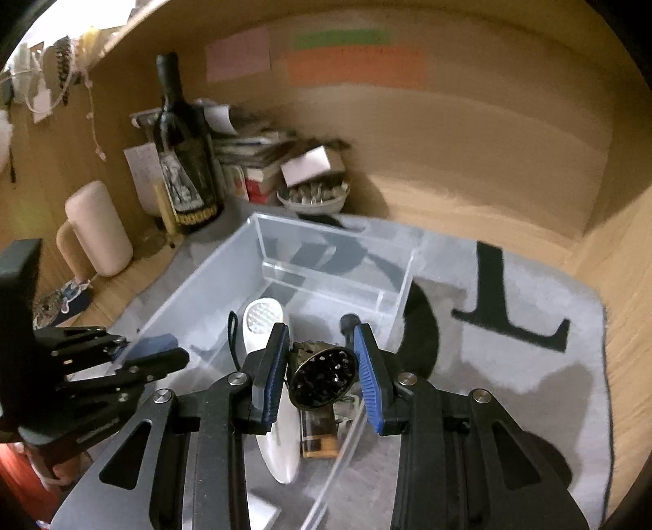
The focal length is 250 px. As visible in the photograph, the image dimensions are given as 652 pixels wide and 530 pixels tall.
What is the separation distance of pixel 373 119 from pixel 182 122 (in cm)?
26.2

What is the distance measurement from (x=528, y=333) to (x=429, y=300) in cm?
12.9

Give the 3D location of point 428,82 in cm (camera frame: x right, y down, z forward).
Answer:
(14.6, -25.2, 24.3)

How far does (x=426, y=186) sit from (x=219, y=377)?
367 millimetres

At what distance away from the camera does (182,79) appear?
359 mm

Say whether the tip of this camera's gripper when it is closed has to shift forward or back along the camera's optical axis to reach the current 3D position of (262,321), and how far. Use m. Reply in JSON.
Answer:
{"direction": "forward", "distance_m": 0.067}

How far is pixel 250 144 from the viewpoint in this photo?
1.001ft

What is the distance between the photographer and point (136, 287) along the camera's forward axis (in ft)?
0.986

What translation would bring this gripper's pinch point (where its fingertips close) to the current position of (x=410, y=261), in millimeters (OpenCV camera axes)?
(69, -44, 57)

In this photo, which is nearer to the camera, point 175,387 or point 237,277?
point 175,387

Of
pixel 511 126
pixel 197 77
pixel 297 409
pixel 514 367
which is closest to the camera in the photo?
pixel 297 409

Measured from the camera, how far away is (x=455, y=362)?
0.637ft

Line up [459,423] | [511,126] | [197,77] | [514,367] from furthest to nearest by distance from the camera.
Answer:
[197,77]
[511,126]
[514,367]
[459,423]

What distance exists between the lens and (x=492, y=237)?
33.7cm

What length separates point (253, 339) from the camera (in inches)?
7.30

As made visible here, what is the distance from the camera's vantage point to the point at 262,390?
72 mm

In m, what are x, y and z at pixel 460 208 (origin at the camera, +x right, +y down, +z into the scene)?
(0.220, -0.096, 0.339)

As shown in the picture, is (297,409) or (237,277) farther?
(237,277)

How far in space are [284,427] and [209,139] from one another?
33.9 centimetres

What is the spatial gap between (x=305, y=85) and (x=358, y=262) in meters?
0.297

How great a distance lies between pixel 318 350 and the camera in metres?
0.104

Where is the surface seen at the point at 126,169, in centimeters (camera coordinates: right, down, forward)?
(-35.0, -18.3, 33.0)

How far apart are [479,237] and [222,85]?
53.1 cm

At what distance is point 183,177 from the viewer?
0.272 m

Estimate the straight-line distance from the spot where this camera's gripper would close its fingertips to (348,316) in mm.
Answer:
93

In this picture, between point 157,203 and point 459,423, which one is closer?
point 459,423

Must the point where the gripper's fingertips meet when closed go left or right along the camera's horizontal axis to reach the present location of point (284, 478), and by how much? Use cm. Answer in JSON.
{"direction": "left", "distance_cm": 2.4}
